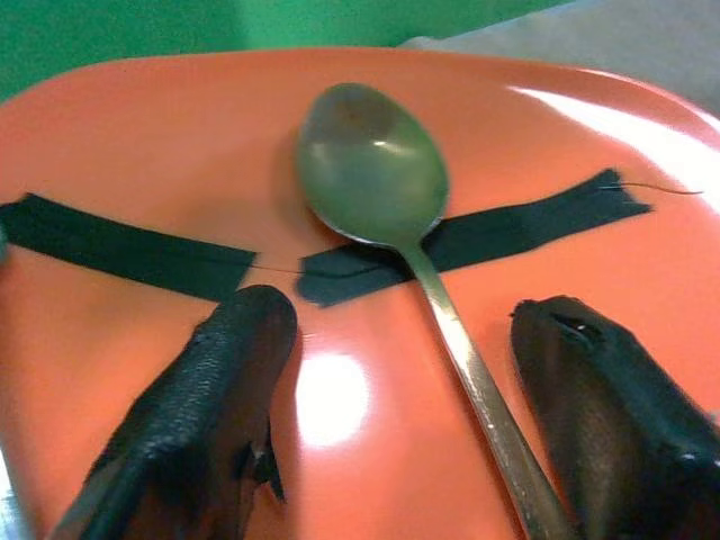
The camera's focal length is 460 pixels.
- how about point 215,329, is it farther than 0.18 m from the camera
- No.
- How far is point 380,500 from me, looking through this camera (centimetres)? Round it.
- Roughly 9 cm.
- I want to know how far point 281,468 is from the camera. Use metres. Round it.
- Around 0.09 m.
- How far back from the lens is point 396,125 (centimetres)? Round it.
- Looks like 14 cm.
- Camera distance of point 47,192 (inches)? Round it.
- Roughly 5 in from the viewpoint.
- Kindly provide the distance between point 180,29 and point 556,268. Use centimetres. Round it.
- I get 20 cm.
